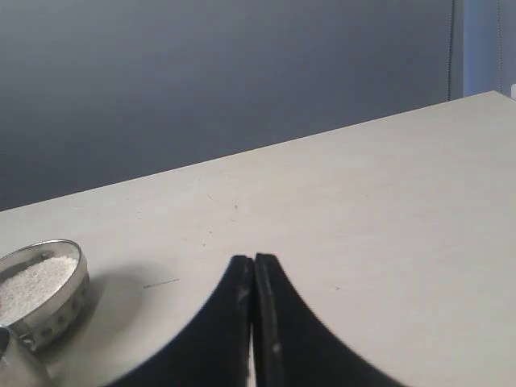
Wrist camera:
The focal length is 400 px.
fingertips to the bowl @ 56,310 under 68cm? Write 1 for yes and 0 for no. 1
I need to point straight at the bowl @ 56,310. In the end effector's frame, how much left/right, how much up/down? left: 18.4cm / down: 17.6cm
